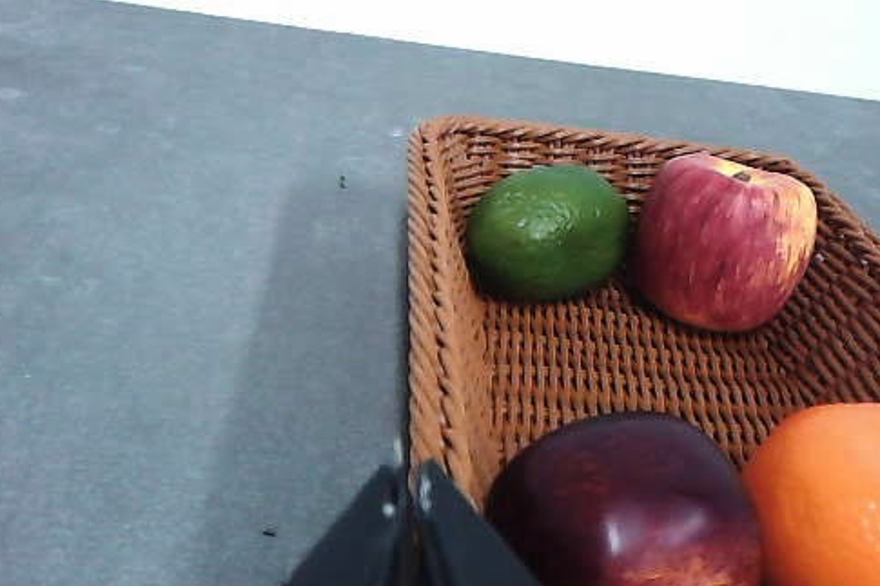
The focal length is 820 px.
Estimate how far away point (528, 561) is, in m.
0.202
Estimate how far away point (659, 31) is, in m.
0.712
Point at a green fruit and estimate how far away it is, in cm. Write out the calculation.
Location: (548, 227)
Opposite edges: (467, 232), (626, 232)
Apparent size = 626 - 467 = 159 px
Physical size ~ 7.0 cm
Depth = focal length * physical size / apparent size = 820 * 7.0 / 159 = 36.1 cm
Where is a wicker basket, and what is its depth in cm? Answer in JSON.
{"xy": [499, 371], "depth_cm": 32.3}
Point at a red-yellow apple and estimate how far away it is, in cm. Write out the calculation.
Location: (726, 231)
Opposite edges: (701, 327), (743, 166)
Apparent size = sqrt((743 - 701)**2 + (327 - 166)**2) = 166 px
Physical size ~ 6.9 cm
Depth = focal length * physical size / apparent size = 820 * 6.9 / 166 = 34.1 cm
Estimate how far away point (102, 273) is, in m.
0.366
